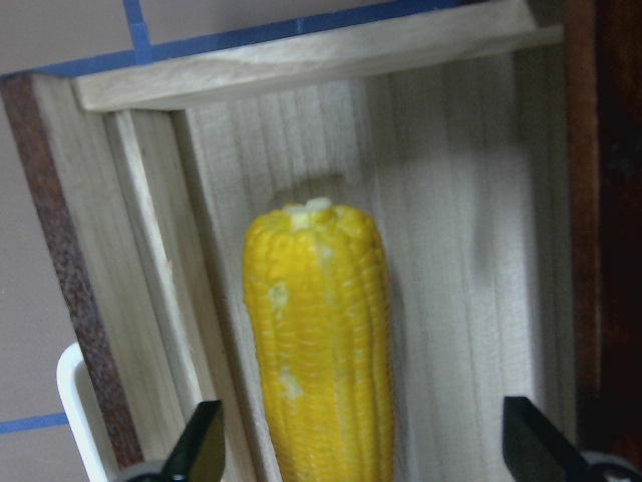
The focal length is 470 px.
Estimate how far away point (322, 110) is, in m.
0.187
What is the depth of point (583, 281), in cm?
11.5
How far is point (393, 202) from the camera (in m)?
0.196
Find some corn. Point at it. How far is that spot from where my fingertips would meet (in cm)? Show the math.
Where the fingertips would meet: at (359, 409), depth ≈ 16.0 cm
Corn: at (315, 276), depth ≈ 14.2 cm
Forward = object depth - fingertip depth = 14.2 - 16.0 = -1.8 cm
Right of the fingertips ≈ -1.5 cm
Down from the fingertips ≈ -4.7 cm
Distance = sqrt(forward^2 + right^2 + down^2) = sqrt((-1.8)^2 + (-1.5)^2 + (-4.7)^2) = 5.3 cm
